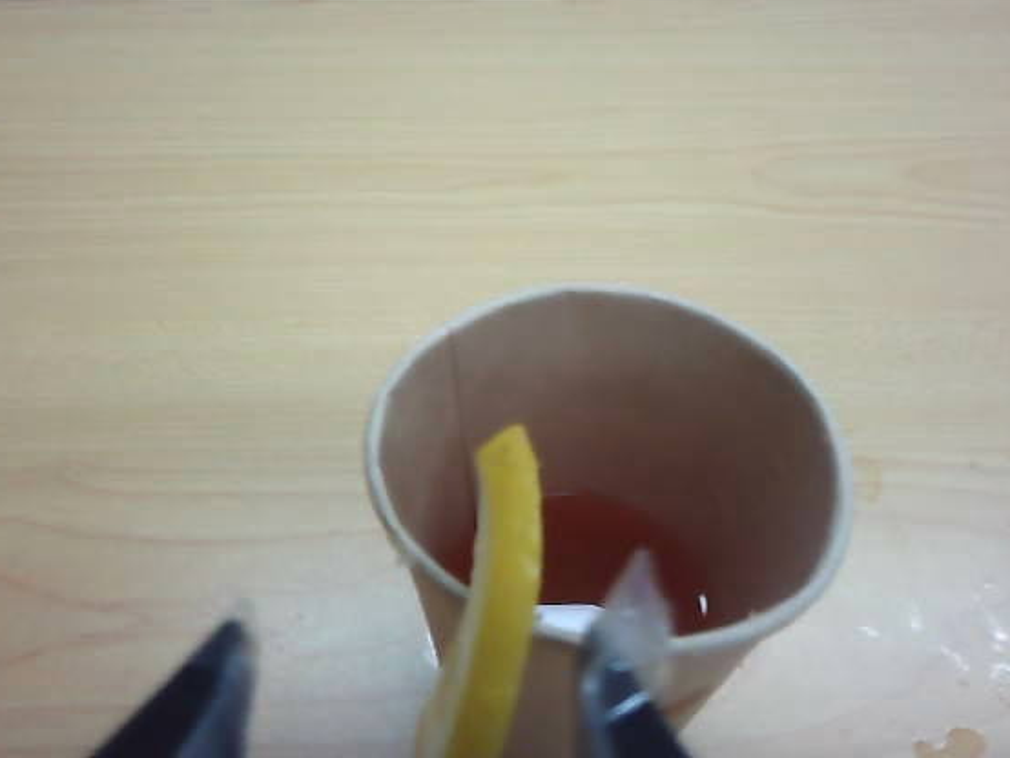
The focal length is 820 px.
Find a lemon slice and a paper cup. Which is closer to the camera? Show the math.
Lemon slice: at (467, 713), depth ~ 8.6 cm
Paper cup: at (653, 407), depth ~ 16.4 cm
Comparison: 8.6 < 16.4
Closer to the camera: lemon slice
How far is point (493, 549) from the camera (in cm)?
9.1
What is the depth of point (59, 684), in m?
0.193
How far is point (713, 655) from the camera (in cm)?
11.0
